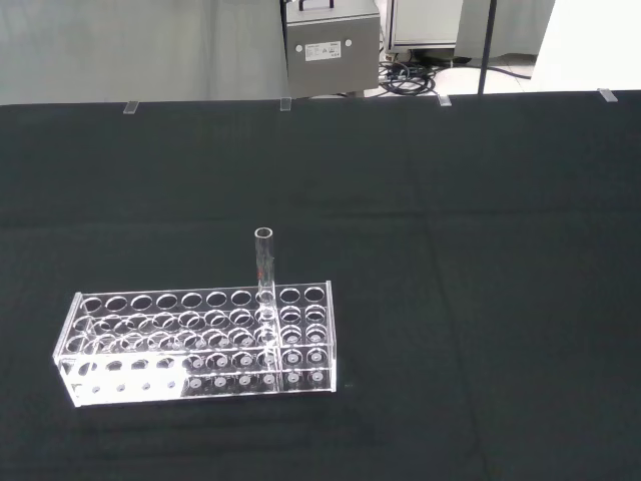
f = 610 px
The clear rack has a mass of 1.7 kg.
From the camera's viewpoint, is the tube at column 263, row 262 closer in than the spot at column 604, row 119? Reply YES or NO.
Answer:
YES
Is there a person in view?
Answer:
No, there is no person in view.
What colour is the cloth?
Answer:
Black or very dark
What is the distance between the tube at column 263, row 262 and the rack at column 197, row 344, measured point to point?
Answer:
0.103 m
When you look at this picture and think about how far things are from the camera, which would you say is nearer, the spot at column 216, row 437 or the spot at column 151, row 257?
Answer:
Looks like the spot at column 216, row 437.
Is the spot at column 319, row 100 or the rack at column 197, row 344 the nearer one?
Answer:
The rack at column 197, row 344.
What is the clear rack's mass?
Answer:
The clear rack's mass is 1.7 kg.
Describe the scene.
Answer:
A clear rack with rows of round holes sits on a dark cloth, with a single transparent tube standing in it. Strips of tape line the far edge of the cloth. Behind it are a grey metal box and a tangle of black cables on the floor.
